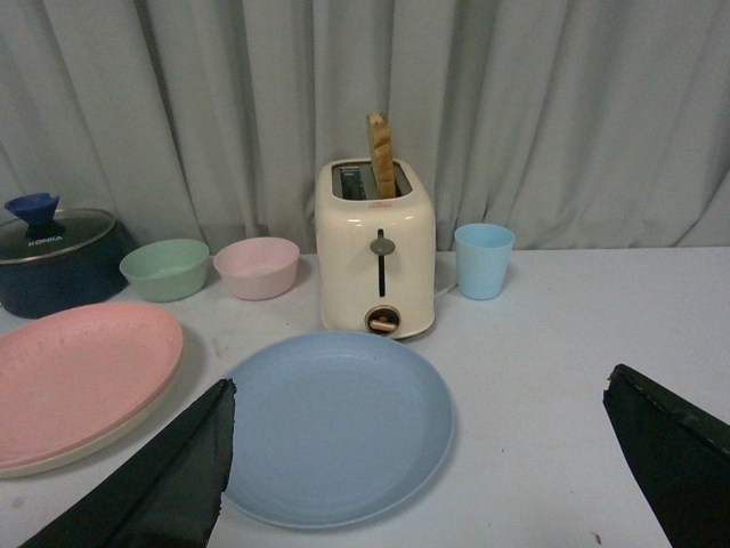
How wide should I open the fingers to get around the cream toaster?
Approximately 13 centimetres
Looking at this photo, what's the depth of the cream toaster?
Approximately 44 centimetres
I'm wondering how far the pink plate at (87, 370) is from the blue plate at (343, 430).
Approximately 30 centimetres
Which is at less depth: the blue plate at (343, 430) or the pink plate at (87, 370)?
The blue plate
